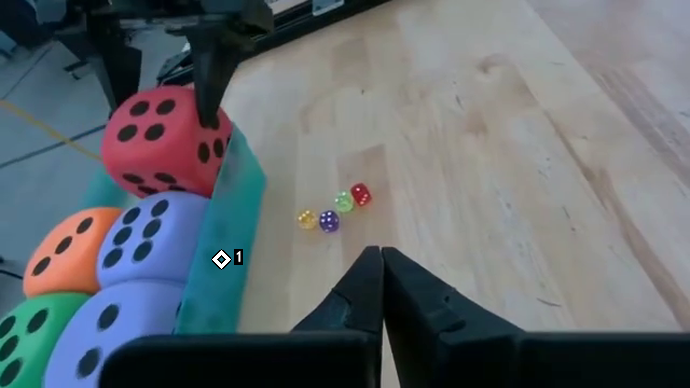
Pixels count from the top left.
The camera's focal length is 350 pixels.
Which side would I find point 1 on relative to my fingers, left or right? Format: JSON {"result": "left"}
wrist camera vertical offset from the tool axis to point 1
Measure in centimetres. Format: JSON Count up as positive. {"up_cm": -8.1}
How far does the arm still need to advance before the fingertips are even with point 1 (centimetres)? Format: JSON {"result_cm": 14.0}
